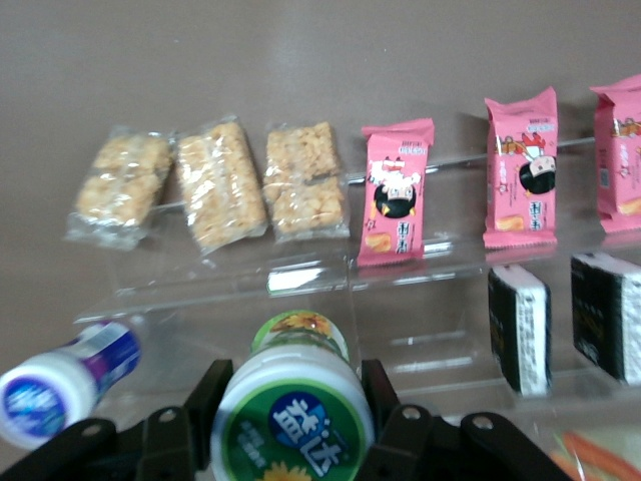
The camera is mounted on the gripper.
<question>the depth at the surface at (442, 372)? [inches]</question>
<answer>15.6 inches.</answer>
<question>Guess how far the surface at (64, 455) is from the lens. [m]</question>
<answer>0.090 metres.</answer>
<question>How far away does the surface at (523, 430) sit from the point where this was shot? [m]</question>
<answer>0.261 metres.</answer>
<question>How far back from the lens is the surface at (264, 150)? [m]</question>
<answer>0.378 metres.</answer>
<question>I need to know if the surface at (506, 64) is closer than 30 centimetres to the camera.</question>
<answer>No.</answer>
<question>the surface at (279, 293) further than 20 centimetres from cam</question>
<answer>Yes.</answer>
